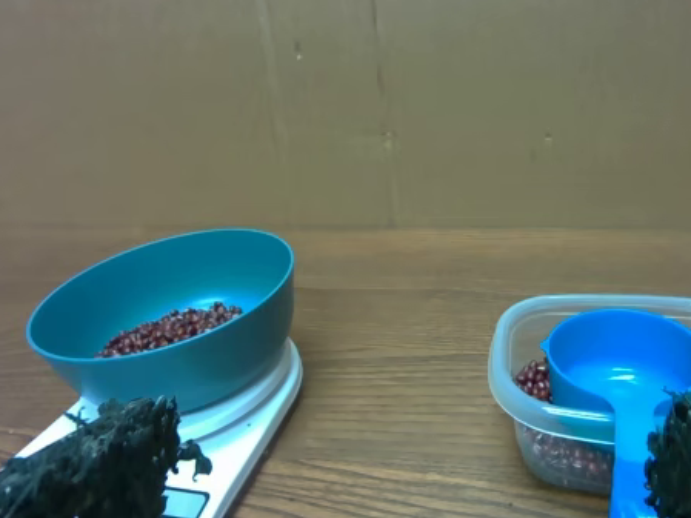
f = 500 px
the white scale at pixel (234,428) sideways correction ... left: 0.12 metres
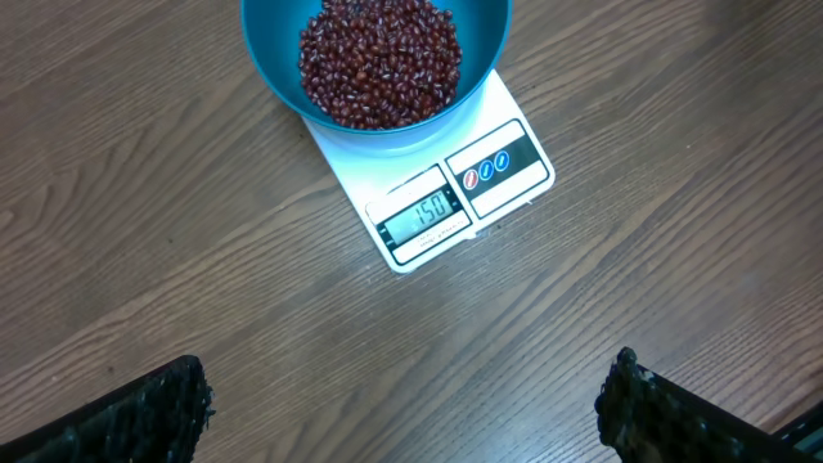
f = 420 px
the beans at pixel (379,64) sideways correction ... left: 0.02 metres
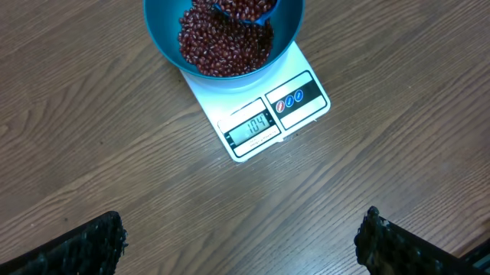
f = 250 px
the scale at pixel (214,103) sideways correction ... left: 0.04 metres
